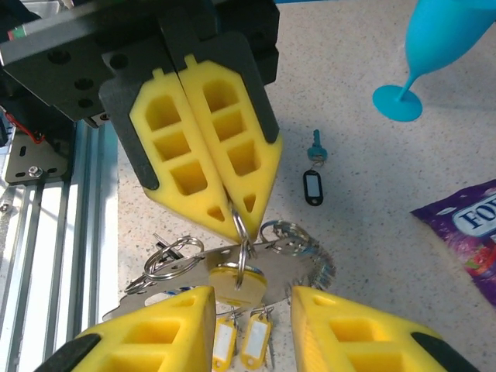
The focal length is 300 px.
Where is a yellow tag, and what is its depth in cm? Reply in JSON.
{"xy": [253, 349], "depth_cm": 28.1}
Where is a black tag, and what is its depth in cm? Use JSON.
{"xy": [312, 184], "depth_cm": 37.5}
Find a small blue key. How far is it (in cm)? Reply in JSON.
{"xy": [318, 154], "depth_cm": 39.7}
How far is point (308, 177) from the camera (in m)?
0.380
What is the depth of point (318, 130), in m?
0.421
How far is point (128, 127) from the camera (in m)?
0.100
